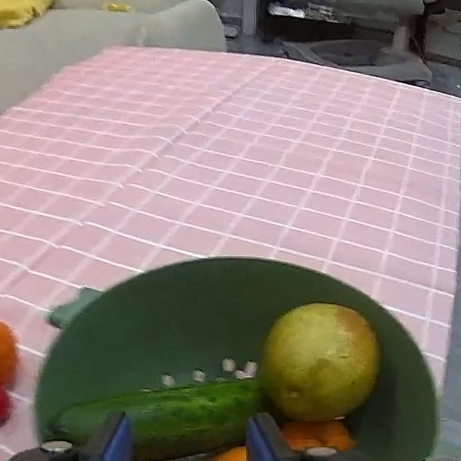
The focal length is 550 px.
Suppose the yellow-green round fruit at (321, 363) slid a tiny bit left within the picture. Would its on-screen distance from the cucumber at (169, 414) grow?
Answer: no
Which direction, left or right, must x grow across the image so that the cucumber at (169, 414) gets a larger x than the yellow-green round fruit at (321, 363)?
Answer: left
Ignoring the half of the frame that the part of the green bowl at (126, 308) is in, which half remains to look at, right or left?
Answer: right
